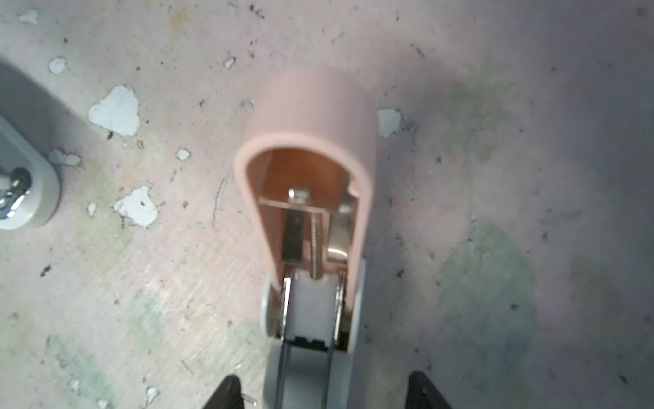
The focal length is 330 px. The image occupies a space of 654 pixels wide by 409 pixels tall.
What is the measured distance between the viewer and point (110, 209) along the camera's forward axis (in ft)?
0.398

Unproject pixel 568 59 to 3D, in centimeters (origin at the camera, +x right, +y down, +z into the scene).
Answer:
(7.9, -4.4, 11.0)

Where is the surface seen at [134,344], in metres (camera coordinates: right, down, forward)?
(-0.071, 0.048, 0.118)

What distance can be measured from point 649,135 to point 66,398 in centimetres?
21.9

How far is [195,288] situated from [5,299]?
0.078 metres

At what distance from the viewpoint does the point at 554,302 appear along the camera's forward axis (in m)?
0.107

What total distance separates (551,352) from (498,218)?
0.043 meters

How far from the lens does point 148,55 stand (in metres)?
0.122

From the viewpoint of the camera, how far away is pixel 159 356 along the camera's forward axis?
4.62 inches

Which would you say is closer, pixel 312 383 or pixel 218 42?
pixel 312 383

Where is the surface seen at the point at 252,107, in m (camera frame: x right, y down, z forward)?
(-0.027, -0.033, 0.118)

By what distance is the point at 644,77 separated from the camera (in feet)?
0.353

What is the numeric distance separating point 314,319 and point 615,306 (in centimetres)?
9.5

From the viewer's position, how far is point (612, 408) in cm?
10.4

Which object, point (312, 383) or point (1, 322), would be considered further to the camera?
point (1, 322)

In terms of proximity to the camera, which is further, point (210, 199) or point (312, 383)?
point (210, 199)

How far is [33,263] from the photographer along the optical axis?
0.405ft

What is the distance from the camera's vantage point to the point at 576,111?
10.9 cm

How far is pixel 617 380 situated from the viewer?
0.343 feet

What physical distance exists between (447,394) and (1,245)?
0.173 meters

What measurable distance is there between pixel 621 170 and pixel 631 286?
3.4 centimetres
